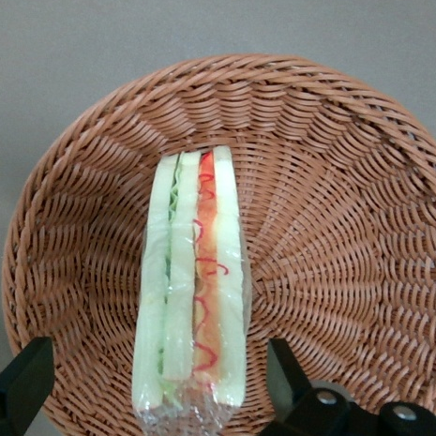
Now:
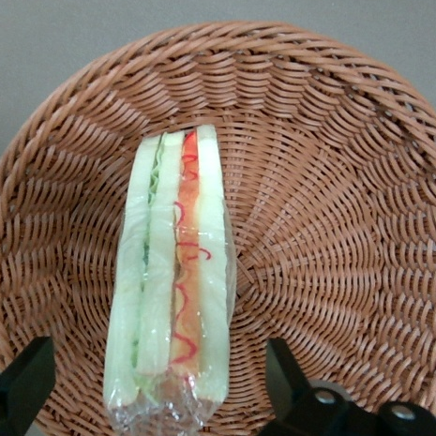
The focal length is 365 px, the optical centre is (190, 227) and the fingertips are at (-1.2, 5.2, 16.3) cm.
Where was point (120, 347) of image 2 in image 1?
[147, 355]
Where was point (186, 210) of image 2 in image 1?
[204, 228]
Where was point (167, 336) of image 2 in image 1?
[191, 345]
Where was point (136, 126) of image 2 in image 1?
[155, 144]
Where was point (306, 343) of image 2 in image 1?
[309, 351]
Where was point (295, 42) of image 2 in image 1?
[308, 75]
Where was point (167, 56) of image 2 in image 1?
[189, 85]
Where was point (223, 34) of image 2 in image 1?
[242, 65]
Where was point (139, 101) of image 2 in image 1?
[159, 123]
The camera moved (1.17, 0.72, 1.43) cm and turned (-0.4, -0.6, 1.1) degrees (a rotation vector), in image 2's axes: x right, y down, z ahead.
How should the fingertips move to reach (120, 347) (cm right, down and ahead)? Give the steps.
In image 1: (147, 355)
Lens distortion: small
Corrected for the turn = (147, 355) rotated by (0.4, 0.6, -1.1) degrees = (153, 353)
Parallax in x = 153 - 120 = 33 px
Pixels from centre = 153 - 190 = -37 px
Depth = (focal length × move right - pixels from centre × move ahead) / parallax = (365 × 1.17 - (-37) × 1.43) / 33 = (427.05 - (-52.91)) / 33 = 479.96 / 33 = 14.5 cm
Right of the camera = (x - centre x) × depth / focal length = (120 - 190) × 14.5 / 365 = -2.8 cm
Down from the camera = (y - centre y) × depth / focal length = (347 - 227) × 14.5 / 365 = 4.8 cm
From the fingertips = (right, down, depth) - fingertips = (-2.8, 4.8, 14.5) - (-1.2, 5.2, 16.3) = (-1.6, -0.4, -1.8) cm
Would closing now pinch that exact spot? yes
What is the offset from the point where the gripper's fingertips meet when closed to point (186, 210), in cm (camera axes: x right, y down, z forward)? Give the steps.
In image 1: (204, 228)
Lens distortion: small
Corrected for the turn = (204, 228) rotated by (0.4, 0.6, -1.1) degrees = (208, 225)
Parallax in x = 208 - 186 = 22 px
Pixels from centre = 208 - 190 = 18 px
Depth = (focal length × move right - pixels from centre × move ahead) / parallax = (365 × 1.17 - 18 × 1.43) / 22 = (427.05 - 25.74) / 22 = 401.31 / 22 = 18.2 cm
Right of the camera = (x - centre x) × depth / focal length = (186 - 190) × 18.2 / 365 = -0.2 cm
Down from the camera = (y - centre y) × depth / focal length = (210 - 227) × 18.2 / 365 = -0.8 cm
From the fingertips = (right, down, depth) - fingertips = (-0.2, -0.8, 18.2) - (-1.2, 5.2, 16.3) = (1.0, -6.0, 1.9) cm
Would closing now pinch that exact spot? no
